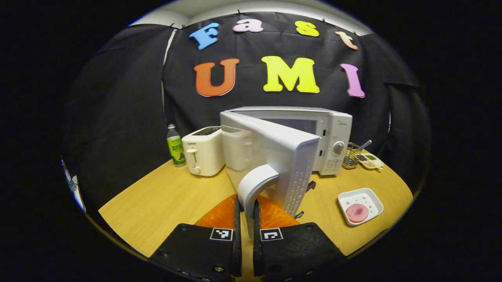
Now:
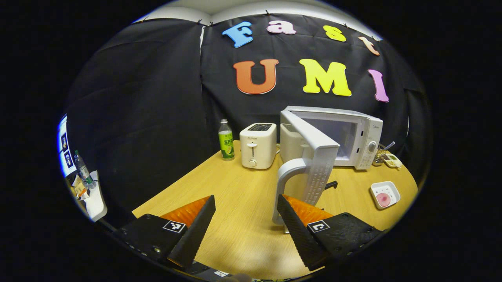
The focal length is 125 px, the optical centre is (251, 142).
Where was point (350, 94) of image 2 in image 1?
[317, 90]
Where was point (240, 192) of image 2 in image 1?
[180, 201]
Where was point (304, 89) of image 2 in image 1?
[265, 88]
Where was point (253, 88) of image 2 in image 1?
[212, 90]
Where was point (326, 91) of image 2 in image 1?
[290, 88]
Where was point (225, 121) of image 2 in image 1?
[172, 126]
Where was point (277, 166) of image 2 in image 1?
[226, 172]
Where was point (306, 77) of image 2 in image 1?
[268, 75]
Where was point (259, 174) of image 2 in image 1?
[204, 182]
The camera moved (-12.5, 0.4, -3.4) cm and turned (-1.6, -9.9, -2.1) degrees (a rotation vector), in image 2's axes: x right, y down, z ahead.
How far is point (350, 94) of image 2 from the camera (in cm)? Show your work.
In image 1: (317, 90)
Lens distortion: too large to triangulate
Depth ≈ 57.0 cm
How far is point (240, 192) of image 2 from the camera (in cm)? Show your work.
In image 1: (180, 201)
Lens distortion: too large to triangulate
Depth ≈ 35.0 cm
